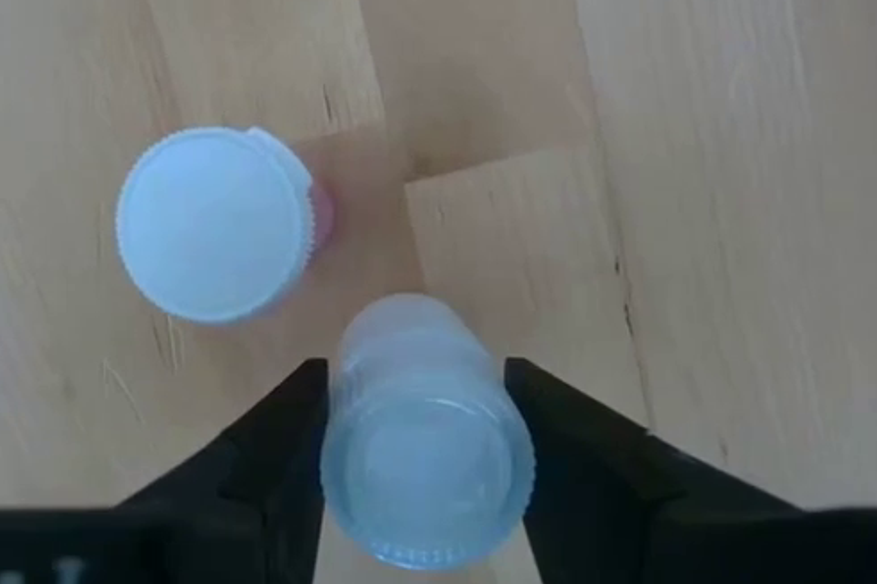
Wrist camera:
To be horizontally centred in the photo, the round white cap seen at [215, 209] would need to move right.
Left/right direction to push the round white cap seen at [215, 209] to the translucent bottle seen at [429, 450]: right.
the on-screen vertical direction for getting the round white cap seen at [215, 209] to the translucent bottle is down
